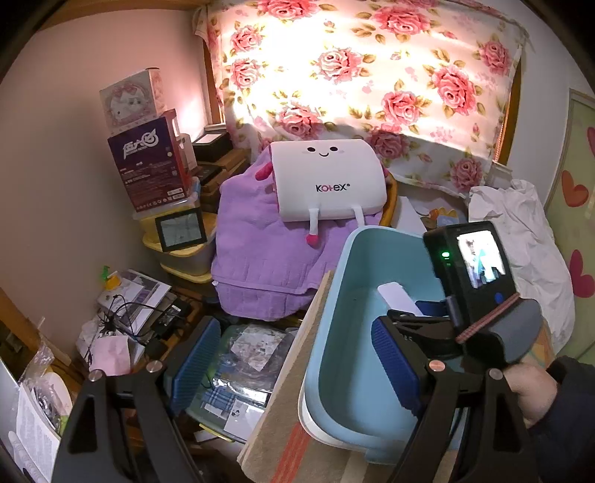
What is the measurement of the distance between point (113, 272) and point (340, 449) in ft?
2.92

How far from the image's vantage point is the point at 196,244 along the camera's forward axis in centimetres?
76.7

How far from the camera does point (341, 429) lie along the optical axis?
0.16 m

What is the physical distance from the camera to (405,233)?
0.37 meters

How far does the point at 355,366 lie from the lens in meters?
0.34

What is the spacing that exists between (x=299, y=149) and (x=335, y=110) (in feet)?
1.06

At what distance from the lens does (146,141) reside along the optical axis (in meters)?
0.52

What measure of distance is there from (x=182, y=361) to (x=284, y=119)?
1.04 m

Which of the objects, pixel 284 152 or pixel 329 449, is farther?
pixel 284 152

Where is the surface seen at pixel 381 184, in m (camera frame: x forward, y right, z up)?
(0.655, 0.278, 0.226)

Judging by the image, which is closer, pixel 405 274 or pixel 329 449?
pixel 329 449

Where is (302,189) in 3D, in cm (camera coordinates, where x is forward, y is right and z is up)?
(64.9, 2.7, 19.6)

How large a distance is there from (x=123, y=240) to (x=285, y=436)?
2.848 feet

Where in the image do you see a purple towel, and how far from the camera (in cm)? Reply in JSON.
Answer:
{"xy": [253, 245], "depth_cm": 74.2}

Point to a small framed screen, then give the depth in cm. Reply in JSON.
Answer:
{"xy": [181, 229], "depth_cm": 73.8}

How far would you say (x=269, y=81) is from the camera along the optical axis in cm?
77.8

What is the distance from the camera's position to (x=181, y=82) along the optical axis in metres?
0.75

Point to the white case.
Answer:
(396, 297)

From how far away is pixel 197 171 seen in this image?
2.981ft

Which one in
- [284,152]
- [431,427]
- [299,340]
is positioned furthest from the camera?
[284,152]

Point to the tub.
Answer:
[334,334]
